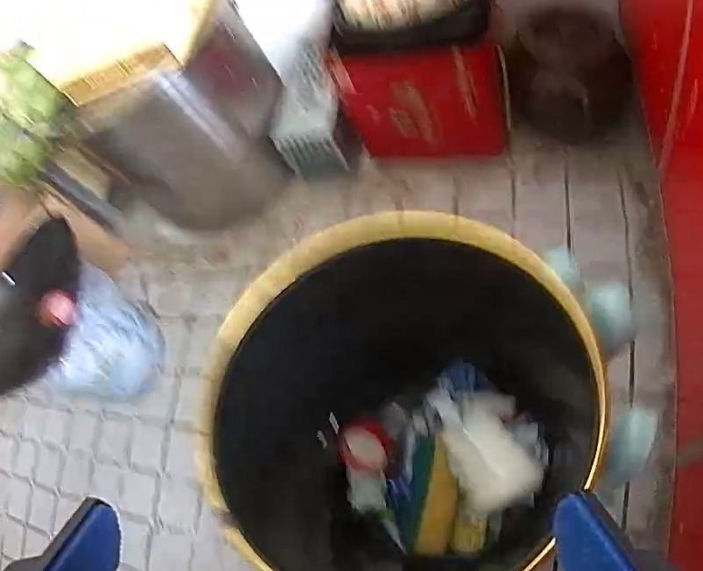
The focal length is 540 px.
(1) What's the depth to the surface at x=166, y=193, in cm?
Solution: Looks like 97.4 cm.
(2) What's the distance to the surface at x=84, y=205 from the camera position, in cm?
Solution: Roughly 107.2 cm.
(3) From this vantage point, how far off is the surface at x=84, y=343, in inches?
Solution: I'd estimate 31.3 in.
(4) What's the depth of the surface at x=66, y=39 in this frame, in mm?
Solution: I'd say 658 mm.
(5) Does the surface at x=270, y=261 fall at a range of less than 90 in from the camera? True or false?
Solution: True
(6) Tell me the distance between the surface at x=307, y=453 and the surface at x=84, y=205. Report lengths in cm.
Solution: It comes to 89.6 cm.
